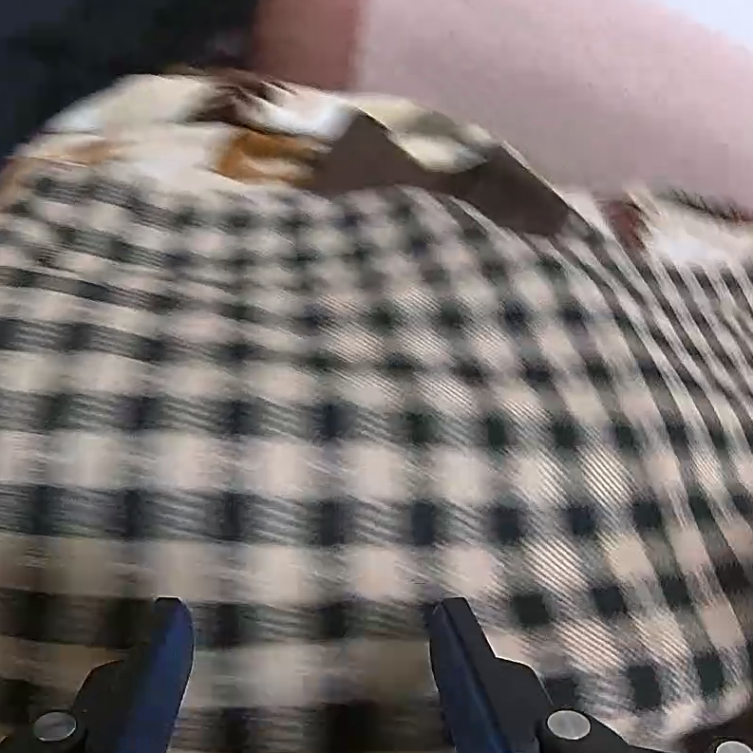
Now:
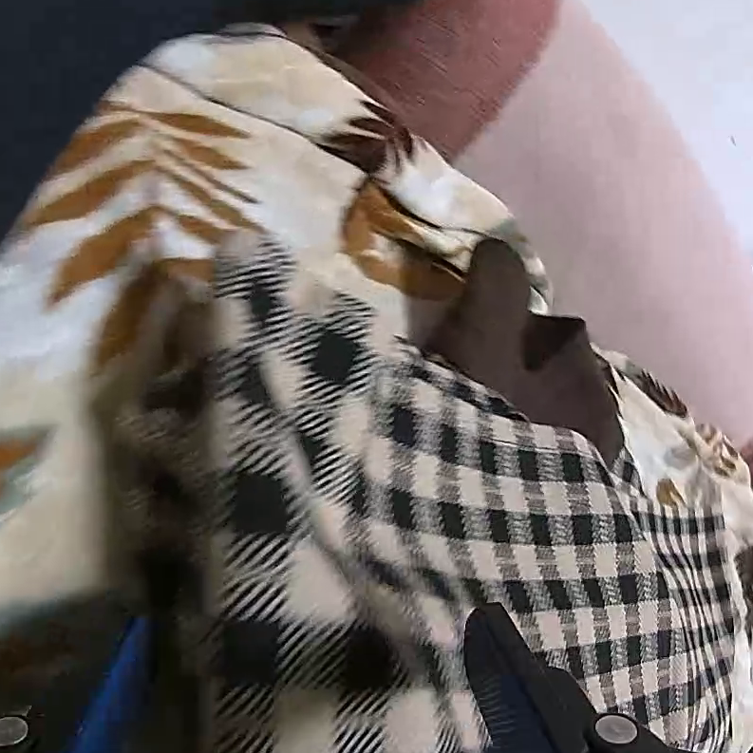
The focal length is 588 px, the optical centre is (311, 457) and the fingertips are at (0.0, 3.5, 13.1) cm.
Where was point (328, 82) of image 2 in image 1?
[178, 86]
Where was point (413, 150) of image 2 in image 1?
[271, 94]
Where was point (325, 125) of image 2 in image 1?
[183, 111]
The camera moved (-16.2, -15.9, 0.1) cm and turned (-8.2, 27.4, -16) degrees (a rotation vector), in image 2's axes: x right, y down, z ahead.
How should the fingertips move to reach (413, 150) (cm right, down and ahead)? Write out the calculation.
Match in image 1: (271, 94)
Lens distortion: noticeable, but triangulation still works here
Without the rotation = (271, 94) rotated by (8.2, -27.4, 16) degrees = (86, -132)
Shift in x = 86 - 413 = -327 px
Pixels from centre = 86 - 311 = -225 px
Depth = (focal length * move right - pixels from centre * move ahead) / shift = (588 * (-16.2) - (-225) * 0.1) / (-327) = (-9525.6 - (-22.5)) / (-327) = -9503.1 / (-327) = 29.1 cm
Right of the camera: about 5.7 cm
Down from the camera: about -17.1 cm
From the fingertips = (right, down, depth) - fingertips = (5.7, -17.1, 29.1) - (0.0, 3.5, 13.1) = (5.7, -20.6, 16.0) cm
Is that point where the fingertips would close? no
